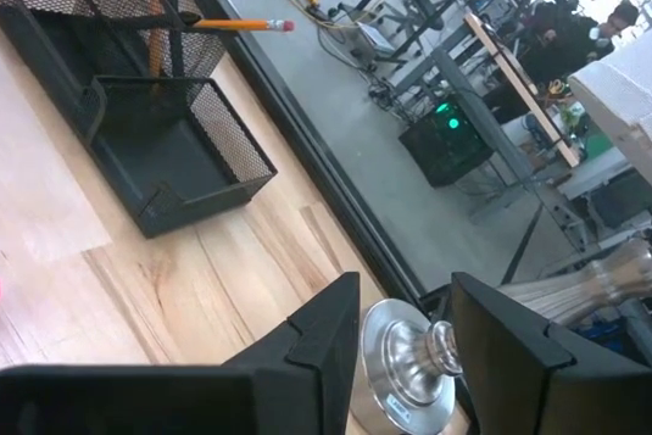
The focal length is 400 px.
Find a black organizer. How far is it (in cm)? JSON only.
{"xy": [187, 167], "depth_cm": 33.8}
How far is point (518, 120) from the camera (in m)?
2.950
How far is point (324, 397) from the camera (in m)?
0.063
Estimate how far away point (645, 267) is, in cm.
24.6
